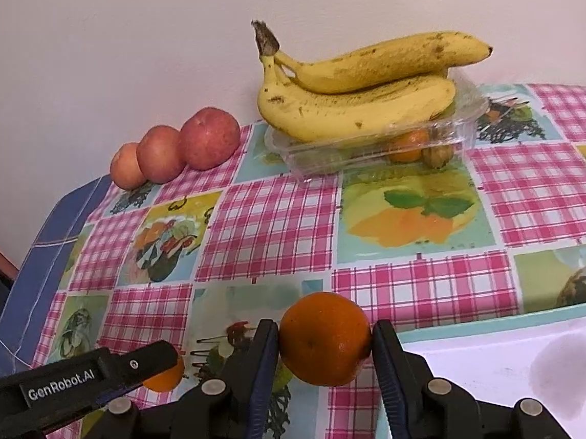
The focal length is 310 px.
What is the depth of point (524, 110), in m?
0.270
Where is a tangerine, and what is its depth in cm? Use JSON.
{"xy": [324, 335], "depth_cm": 10.9}
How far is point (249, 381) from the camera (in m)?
0.078
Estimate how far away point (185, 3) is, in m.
0.270
